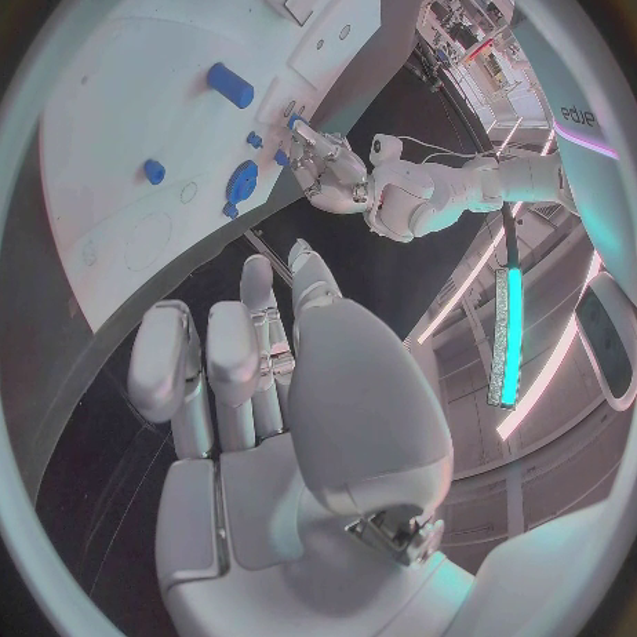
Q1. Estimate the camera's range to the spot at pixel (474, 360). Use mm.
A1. The depth is 2371 millimetres.

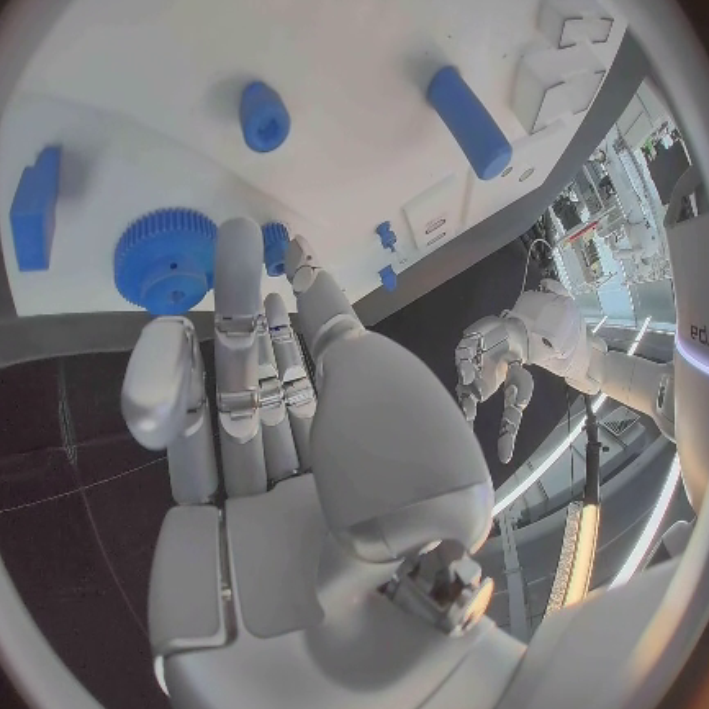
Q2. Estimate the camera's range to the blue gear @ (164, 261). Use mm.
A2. The depth is 74 millimetres.

